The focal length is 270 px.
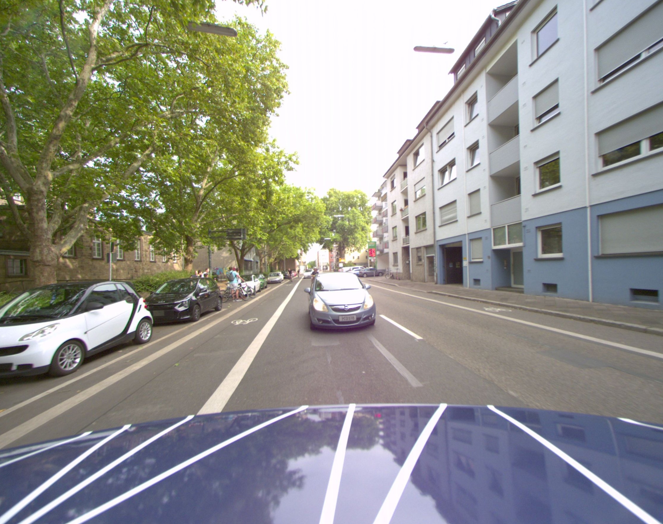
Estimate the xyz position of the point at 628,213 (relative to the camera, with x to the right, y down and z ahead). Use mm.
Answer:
(9014, -1483, 7447)

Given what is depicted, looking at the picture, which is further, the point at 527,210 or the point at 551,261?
the point at 527,210

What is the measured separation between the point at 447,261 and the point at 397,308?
11.2 meters

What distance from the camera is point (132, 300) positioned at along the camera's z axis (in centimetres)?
662

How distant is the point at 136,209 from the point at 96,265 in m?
19.2

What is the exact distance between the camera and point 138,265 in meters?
39.6

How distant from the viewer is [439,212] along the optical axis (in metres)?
19.5

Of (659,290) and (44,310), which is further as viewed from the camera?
(659,290)

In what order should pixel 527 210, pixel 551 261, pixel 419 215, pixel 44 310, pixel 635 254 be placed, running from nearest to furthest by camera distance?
pixel 44 310 → pixel 635 254 → pixel 551 261 → pixel 527 210 → pixel 419 215

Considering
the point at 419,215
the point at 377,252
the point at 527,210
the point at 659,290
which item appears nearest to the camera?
the point at 659,290

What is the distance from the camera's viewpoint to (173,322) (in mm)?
8714

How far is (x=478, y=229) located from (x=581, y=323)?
29.2 ft

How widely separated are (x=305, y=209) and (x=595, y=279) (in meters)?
29.4

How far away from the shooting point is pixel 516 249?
12087 millimetres

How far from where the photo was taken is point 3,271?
75.3 feet

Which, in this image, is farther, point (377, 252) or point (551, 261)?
point (377, 252)

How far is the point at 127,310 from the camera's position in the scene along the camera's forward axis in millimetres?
6355

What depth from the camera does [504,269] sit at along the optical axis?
45.1 ft

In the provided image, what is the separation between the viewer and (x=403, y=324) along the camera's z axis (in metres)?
7.59

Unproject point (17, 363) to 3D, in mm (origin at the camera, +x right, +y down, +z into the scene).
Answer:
(-4734, 1546, 4472)

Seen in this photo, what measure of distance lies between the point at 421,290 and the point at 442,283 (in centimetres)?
253

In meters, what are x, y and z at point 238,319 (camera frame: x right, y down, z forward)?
(-3.31, 2.11, 10.07)

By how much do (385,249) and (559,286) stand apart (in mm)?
42620
